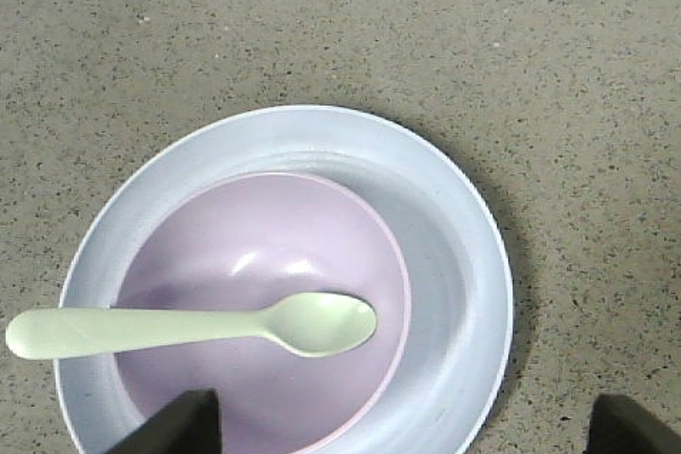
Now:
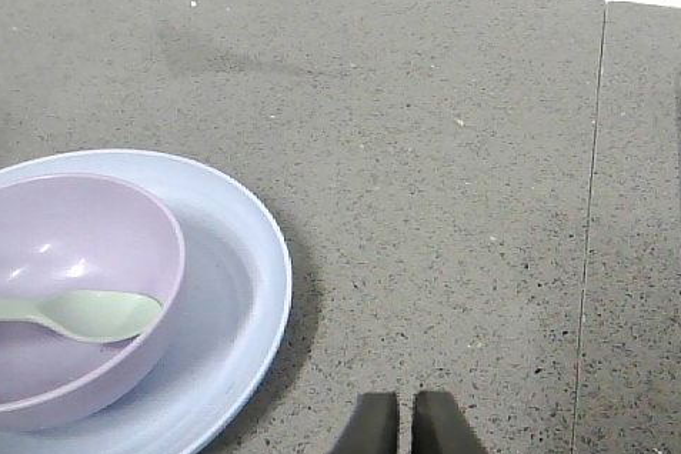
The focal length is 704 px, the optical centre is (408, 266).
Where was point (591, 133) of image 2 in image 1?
out of view
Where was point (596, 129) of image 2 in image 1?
out of view
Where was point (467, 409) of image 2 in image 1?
out of view
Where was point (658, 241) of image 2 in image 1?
out of view
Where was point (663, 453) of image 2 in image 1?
out of view
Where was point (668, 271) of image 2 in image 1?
out of view
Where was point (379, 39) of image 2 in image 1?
out of view
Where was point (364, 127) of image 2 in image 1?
[603, 71]
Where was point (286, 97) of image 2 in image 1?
[512, 15]
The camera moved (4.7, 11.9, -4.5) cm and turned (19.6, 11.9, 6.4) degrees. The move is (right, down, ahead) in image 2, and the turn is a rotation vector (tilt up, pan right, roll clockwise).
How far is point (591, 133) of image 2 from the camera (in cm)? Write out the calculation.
In image 1: out of view, so can't triangulate
Depth by eye ≈ 46.7 cm
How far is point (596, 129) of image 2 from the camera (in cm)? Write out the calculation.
In image 1: out of view, so can't triangulate
Depth by eye ≈ 47.2 cm
